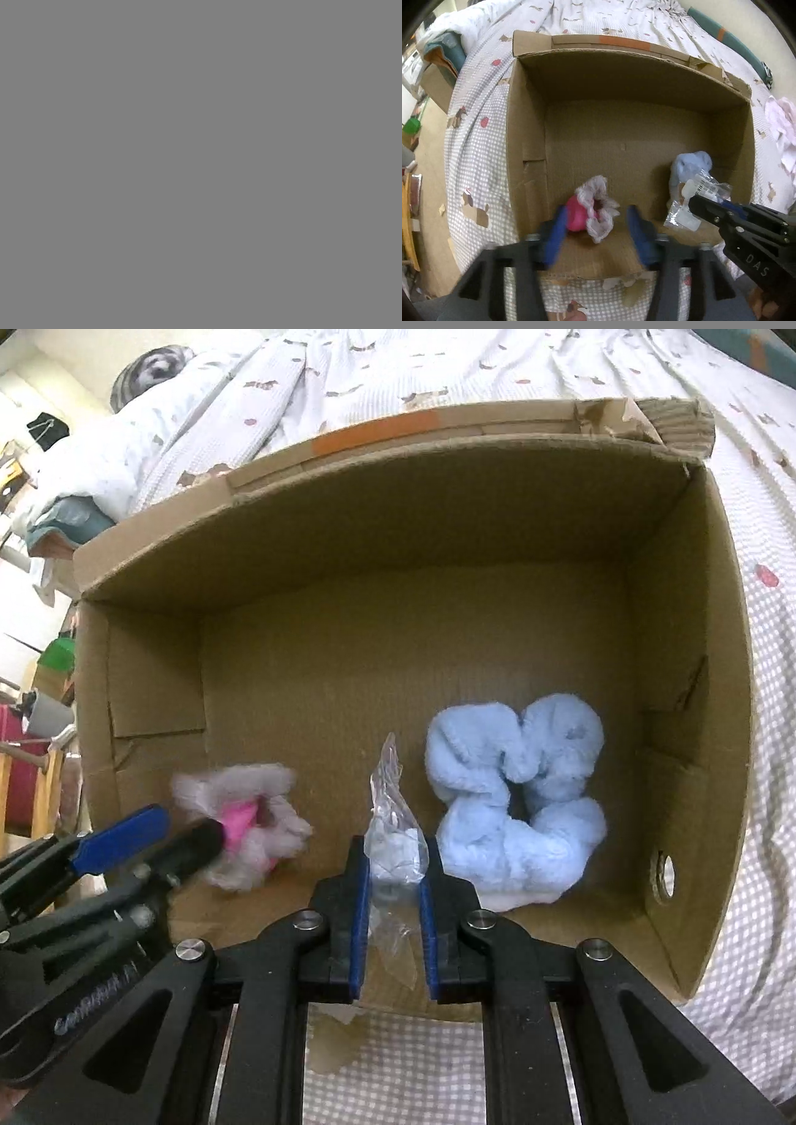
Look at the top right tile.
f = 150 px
The z-distance from the camera to the open cardboard box seen at <574, 81> is 13.5 cm.
The direct distance between the open cardboard box seen at <574, 81> and the spot at <603, 294> works out to 27.1 cm.
From the camera's viewpoint, the closer of the spot at <603, 294> and the grey-checked sheet seen at <476, 157> is the spot at <603, 294>.
Between the fluffy light-blue scrunchie seen at <687, 164> and the spot at <527, 238>, the more distant from the lens is the fluffy light-blue scrunchie seen at <687, 164>.
Of the spot at <662, 52> and the spot at <646, 226>, the lower depth value goes to the spot at <646, 226>.
